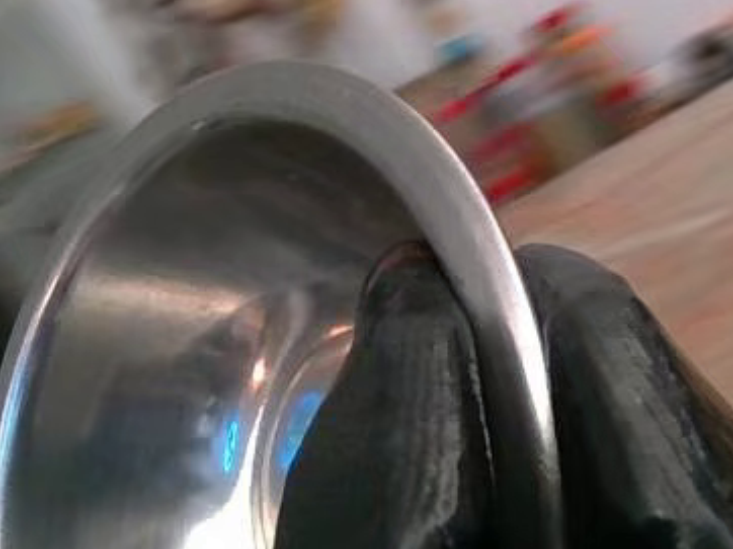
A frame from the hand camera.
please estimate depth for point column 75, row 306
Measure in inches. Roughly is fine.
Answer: About 6 inches.
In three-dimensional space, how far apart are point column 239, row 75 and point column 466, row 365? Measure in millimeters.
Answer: About 67 millimeters.
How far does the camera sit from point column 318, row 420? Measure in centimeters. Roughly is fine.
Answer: About 7 centimeters.
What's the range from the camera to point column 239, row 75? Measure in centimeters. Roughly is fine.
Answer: About 12 centimeters.
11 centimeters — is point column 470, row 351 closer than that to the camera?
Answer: Yep.
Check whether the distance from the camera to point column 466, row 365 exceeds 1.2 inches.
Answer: Yep.
